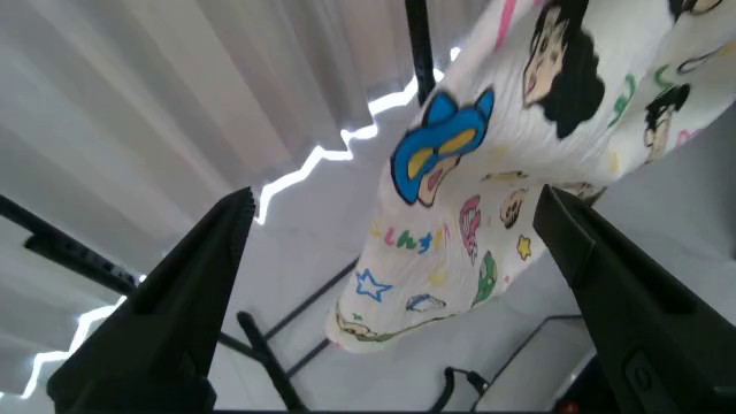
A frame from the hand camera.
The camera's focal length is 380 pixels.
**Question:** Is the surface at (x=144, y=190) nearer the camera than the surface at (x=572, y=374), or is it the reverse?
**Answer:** surface at (x=572, y=374)

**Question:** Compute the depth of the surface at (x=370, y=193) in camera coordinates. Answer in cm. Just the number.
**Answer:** 133.1

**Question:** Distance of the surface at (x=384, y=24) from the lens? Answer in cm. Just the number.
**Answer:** 132.3

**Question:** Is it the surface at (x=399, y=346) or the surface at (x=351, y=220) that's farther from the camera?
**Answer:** surface at (x=351, y=220)

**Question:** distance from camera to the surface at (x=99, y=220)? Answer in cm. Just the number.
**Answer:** 108.4

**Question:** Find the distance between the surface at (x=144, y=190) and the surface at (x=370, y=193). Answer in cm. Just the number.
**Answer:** 71.4

